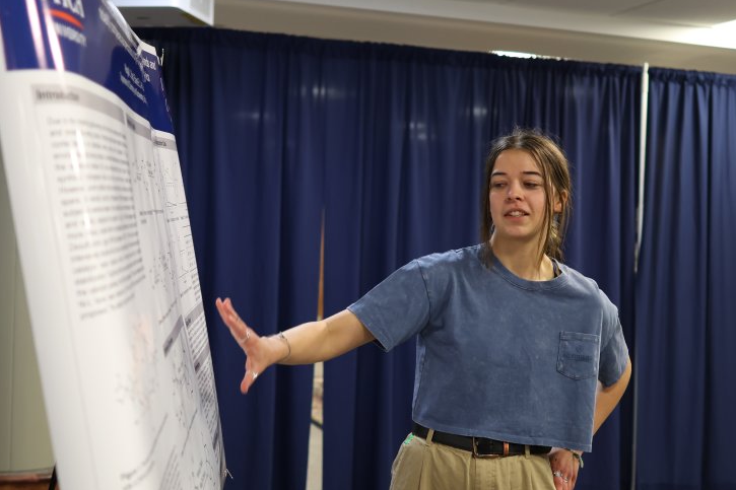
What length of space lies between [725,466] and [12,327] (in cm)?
375

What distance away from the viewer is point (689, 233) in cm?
505

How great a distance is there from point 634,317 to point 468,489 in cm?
326

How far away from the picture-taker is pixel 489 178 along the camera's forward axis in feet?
7.01

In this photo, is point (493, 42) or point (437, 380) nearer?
point (437, 380)

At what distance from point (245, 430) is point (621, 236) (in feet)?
7.35

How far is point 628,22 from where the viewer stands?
518 cm

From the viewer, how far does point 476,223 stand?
486cm

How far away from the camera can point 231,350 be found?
441 cm

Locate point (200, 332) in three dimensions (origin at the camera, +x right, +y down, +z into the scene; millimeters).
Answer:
(-311, 162, 1751)

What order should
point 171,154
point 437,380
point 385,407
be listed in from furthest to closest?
1. point 385,407
2. point 437,380
3. point 171,154

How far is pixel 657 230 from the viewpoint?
5.03 metres

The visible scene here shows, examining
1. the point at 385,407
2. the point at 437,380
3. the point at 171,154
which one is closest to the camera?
the point at 171,154

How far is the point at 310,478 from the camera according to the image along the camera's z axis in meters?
5.50

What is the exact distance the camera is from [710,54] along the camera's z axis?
5.69m

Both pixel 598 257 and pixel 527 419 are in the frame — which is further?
pixel 598 257

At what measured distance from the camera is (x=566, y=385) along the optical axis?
205cm

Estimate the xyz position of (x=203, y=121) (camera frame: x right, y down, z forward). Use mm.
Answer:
(-770, -580, 4423)

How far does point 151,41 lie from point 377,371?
191 centimetres

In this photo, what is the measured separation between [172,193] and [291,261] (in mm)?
2869

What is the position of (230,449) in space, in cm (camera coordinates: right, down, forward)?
(-64, 96, 442)

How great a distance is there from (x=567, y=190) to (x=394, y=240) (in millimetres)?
2491

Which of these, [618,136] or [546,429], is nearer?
[546,429]
